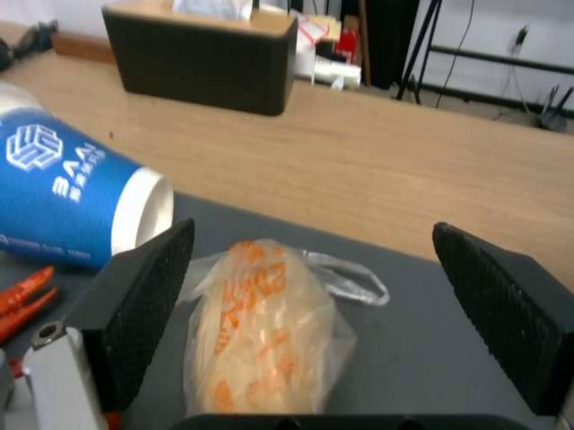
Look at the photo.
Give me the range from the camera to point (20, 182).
0.173 m
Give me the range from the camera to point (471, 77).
2.199 m
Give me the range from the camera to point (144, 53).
0.370 m
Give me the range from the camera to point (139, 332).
0.079 m
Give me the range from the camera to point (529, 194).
0.314 m
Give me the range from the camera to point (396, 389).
0.181 m
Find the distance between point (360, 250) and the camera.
0.250 m
